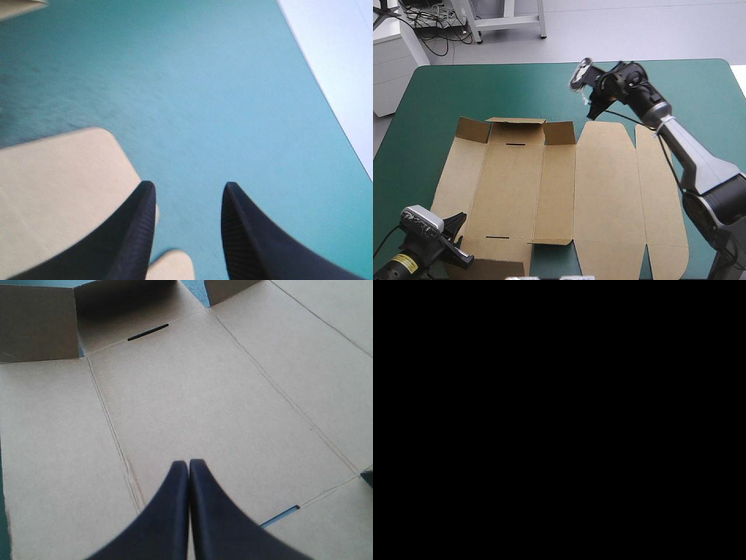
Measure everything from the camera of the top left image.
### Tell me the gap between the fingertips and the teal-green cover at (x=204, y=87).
230 millimeters

